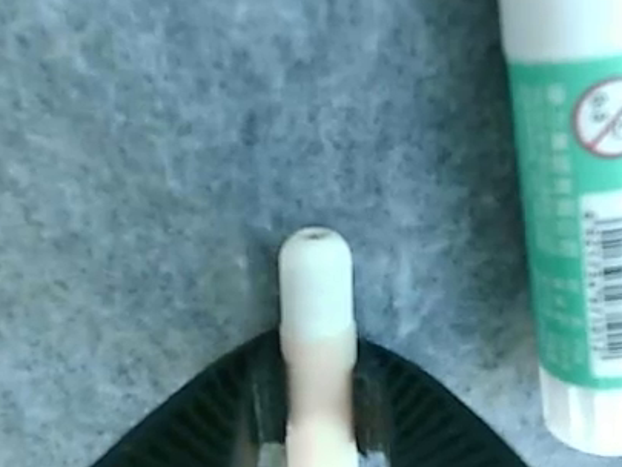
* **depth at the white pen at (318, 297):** 4.2 inches.
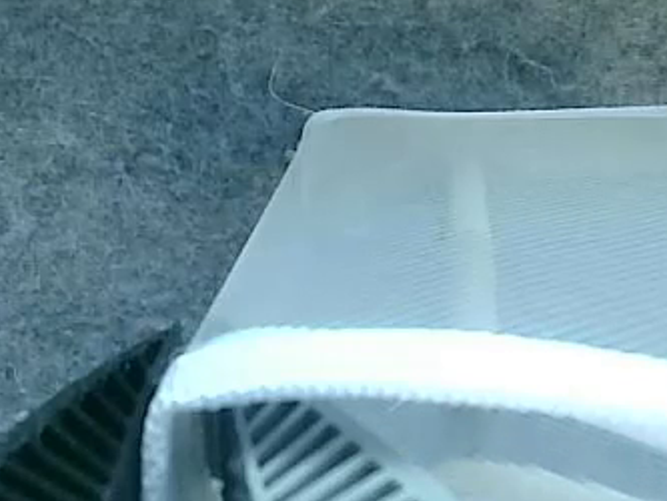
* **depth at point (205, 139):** 11.1 inches.
